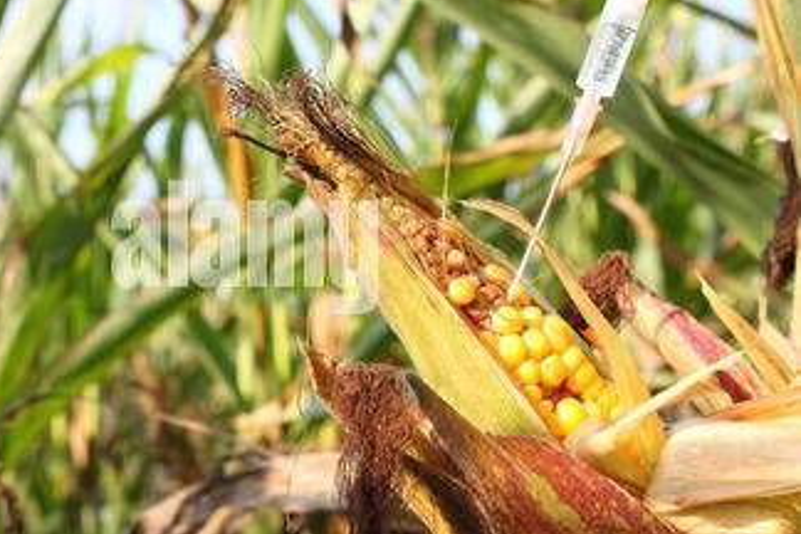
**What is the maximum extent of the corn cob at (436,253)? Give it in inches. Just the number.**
7.6

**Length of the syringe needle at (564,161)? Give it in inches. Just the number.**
3.1

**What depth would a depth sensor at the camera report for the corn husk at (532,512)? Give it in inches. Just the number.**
28.4

